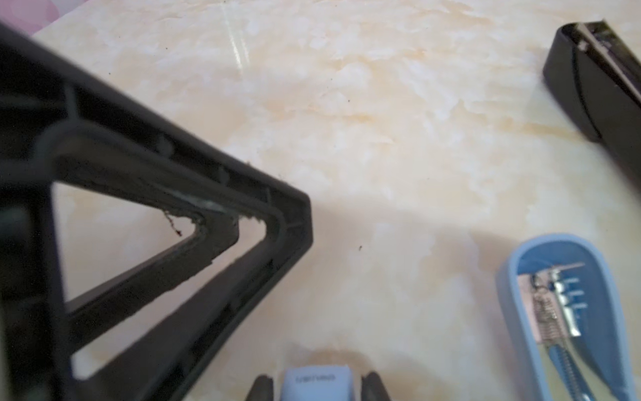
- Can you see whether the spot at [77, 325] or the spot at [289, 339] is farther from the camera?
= spot at [289, 339]
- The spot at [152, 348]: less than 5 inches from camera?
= yes
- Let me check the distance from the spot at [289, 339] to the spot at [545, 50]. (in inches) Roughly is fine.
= 9
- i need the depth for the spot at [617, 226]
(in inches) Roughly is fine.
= 6
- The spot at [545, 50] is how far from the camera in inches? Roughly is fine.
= 9
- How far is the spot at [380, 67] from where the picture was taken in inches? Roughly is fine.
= 9
